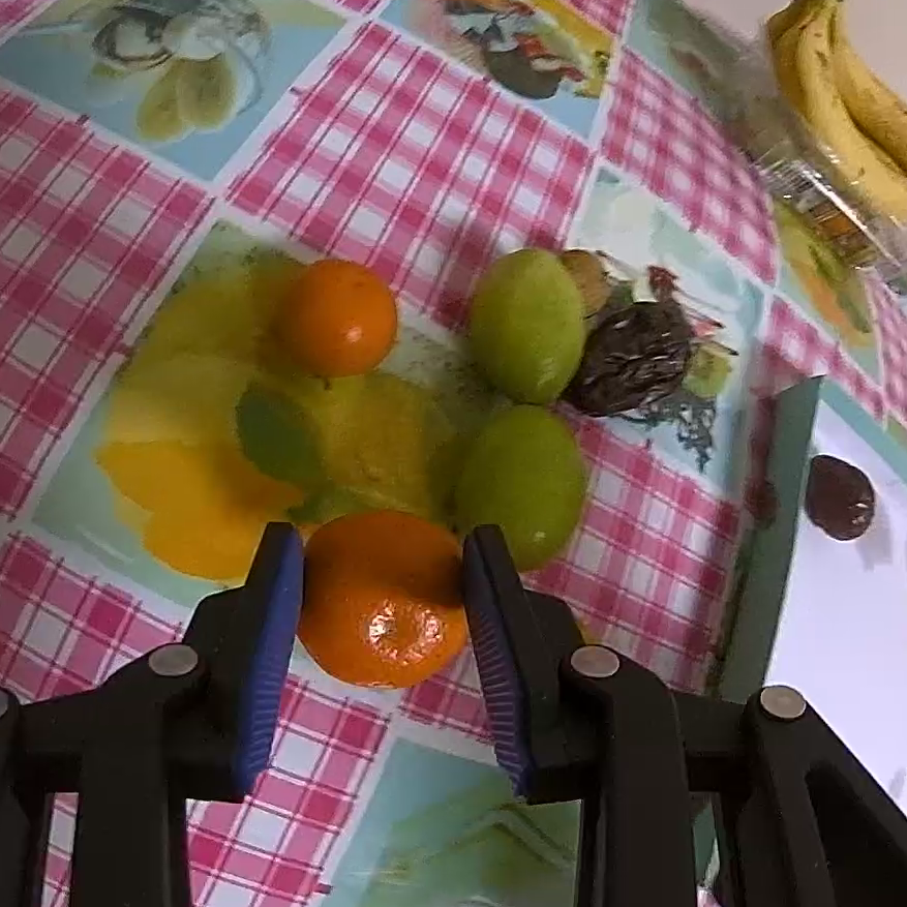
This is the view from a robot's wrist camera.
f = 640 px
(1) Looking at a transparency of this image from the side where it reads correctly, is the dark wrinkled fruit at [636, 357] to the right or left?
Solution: right
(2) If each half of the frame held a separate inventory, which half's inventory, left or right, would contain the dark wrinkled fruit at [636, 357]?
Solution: right
